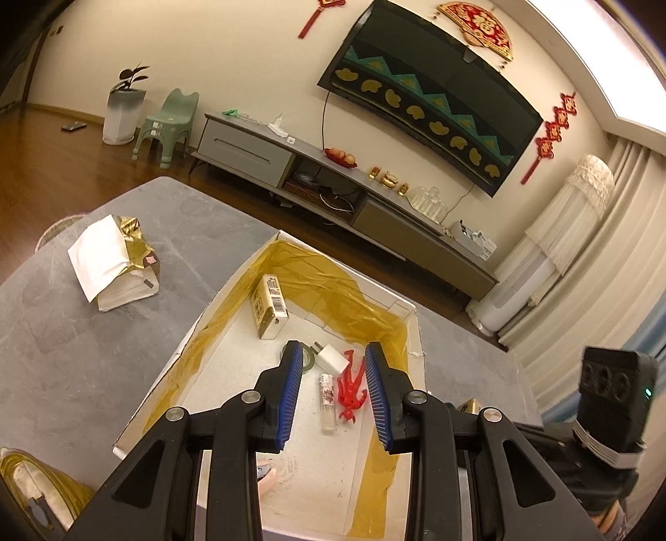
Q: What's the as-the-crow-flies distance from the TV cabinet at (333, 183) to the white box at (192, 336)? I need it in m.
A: 1.676 metres.
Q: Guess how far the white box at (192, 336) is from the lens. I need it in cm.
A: 17.5 centimetres.
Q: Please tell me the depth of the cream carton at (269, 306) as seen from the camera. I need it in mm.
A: 316 millimetres.
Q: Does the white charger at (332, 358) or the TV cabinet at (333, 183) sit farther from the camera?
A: The TV cabinet.
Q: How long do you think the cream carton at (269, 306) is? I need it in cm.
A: 8.3 centimetres.
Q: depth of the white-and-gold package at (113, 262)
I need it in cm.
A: 21.9 centimetres.
